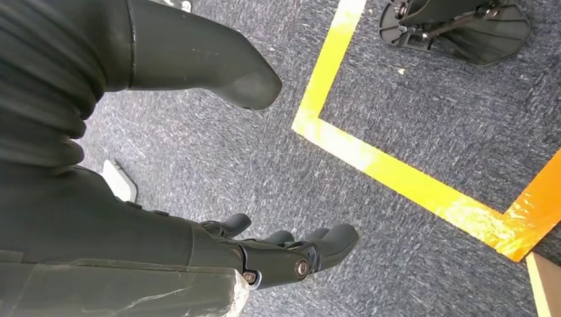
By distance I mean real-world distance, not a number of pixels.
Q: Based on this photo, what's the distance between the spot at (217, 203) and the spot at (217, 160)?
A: Around 15.1 cm
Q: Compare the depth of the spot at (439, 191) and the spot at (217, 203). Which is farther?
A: The spot at (217, 203)
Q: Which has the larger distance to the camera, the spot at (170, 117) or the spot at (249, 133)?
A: The spot at (170, 117)
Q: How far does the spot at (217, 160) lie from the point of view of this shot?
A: Around 97.5 cm
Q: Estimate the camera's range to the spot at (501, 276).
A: Around 51.4 cm
